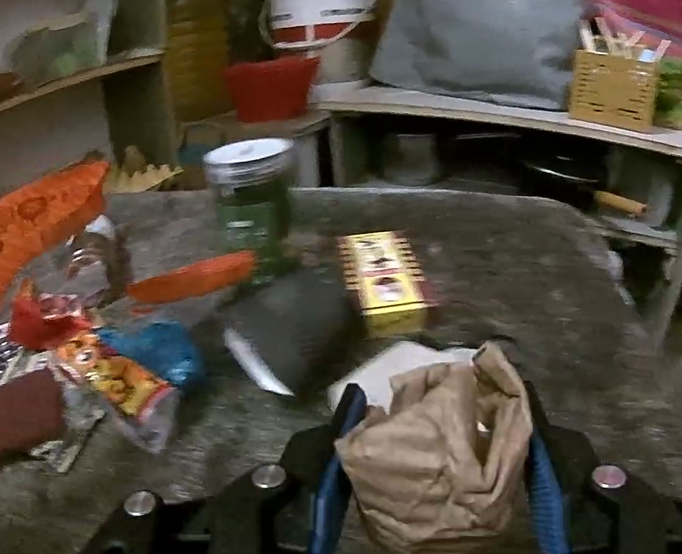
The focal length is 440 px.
With point (215, 408) set to zero depth, point (194, 145) sits at 0.67 metres.
From where the picture was taken, point (671, 140) is about 0.59 metres away.
Judging by eye, point (601, 308) is 0.30 metres from the camera.
In this image, the depth of point (510, 302) is roughly 0.32 metres.
